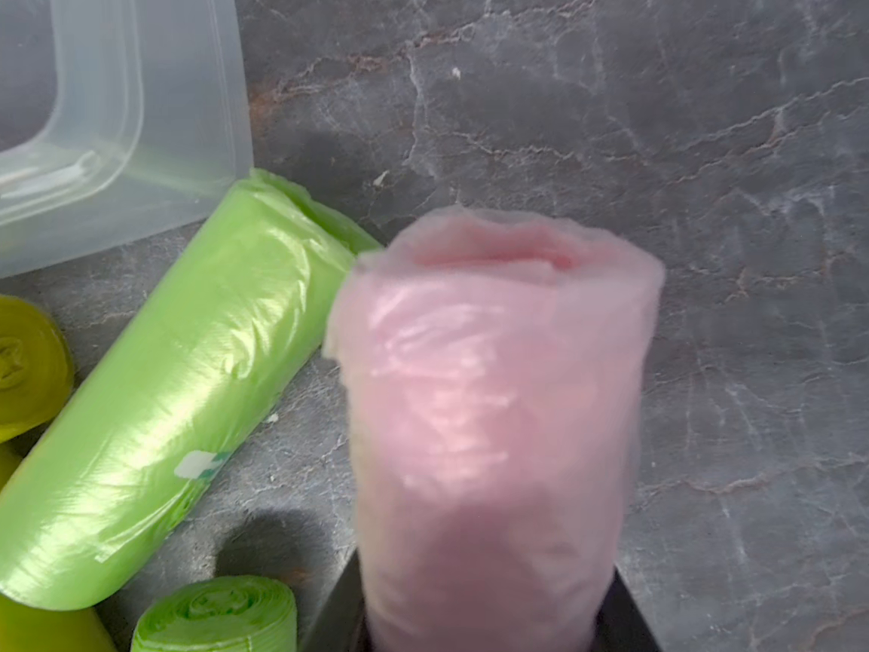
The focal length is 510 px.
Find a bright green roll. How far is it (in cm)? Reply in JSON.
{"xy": [206, 357], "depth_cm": 15.6}
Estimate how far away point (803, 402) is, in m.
0.186
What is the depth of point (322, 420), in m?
0.195
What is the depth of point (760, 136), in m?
0.189
